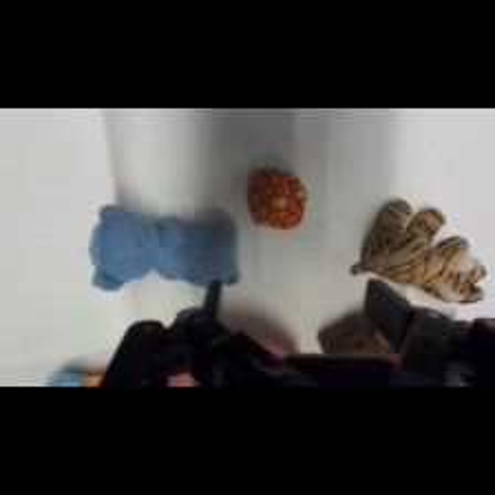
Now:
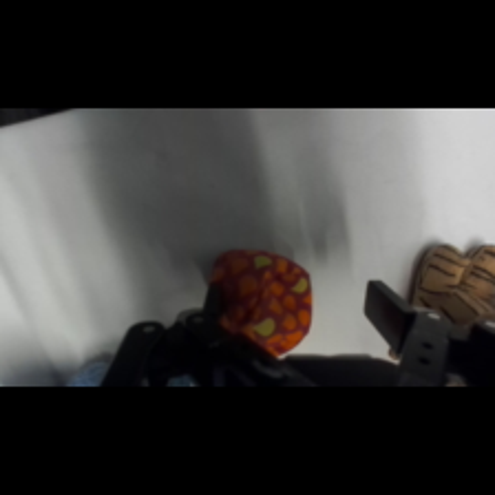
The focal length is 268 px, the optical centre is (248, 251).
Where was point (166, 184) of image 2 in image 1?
[233, 124]
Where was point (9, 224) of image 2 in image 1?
[147, 129]
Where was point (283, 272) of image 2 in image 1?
[288, 181]
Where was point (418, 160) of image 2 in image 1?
[393, 141]
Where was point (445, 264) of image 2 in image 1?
[396, 209]
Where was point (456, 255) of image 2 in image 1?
[405, 206]
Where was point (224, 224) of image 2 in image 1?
[260, 155]
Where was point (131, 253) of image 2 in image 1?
[205, 160]
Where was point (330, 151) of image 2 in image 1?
[334, 123]
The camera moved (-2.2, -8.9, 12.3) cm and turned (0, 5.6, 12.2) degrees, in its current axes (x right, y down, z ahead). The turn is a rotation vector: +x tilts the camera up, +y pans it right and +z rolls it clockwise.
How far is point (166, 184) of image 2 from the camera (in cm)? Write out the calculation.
Match in image 1: (233, 124)
Lens distortion: small
Corrected for the turn = (233, 124) rotated by (0, -5.6, -12.2) degrees = (180, 131)
Disparity in y = 131 - 184 = -53 px
Pixels from centre = 131 - 251 = -120 px
Depth = (focal length * move down - pixels from centre * move ahead) / disparity = (268 * (-8.9) - (-120) * 12.3) / (-53) = (-2385.2 - (-1476)) / (-53) = -909.2 / (-53) = 17.2 cm
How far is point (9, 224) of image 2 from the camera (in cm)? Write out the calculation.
Match in image 1: (147, 129)
Lens distortion: small
Corrected for the turn = (147, 129) rotated by (0, -5.6, -12.2) degrees = (91, 151)
Disparity in x = 91 - 9 = 82 px
Pixels from centre = 91 - 248 = -157 px
Depth = (focal length * move right - pixels from centre * move ahead) / disparity = (268 * (-2.2) - (-157) * 12.3) / 82 = (-589.6 - (-1931.1)) / 82 = 1341.5 / 82 = 16.4 cm
